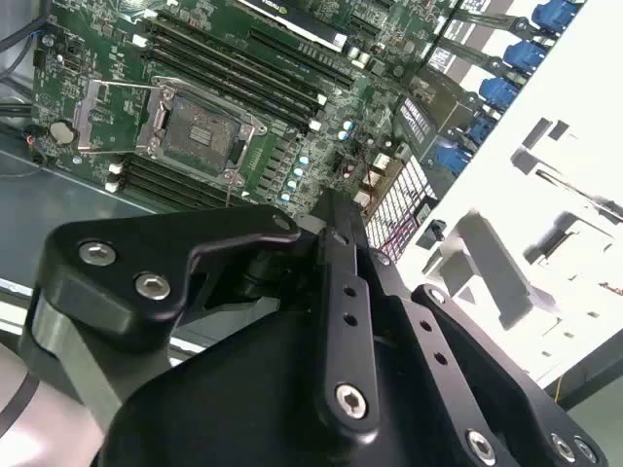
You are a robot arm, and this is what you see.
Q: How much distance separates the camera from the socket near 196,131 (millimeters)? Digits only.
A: 339
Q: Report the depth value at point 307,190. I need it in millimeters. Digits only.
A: 369
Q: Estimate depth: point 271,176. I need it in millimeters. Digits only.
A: 356
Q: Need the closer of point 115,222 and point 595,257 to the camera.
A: point 115,222
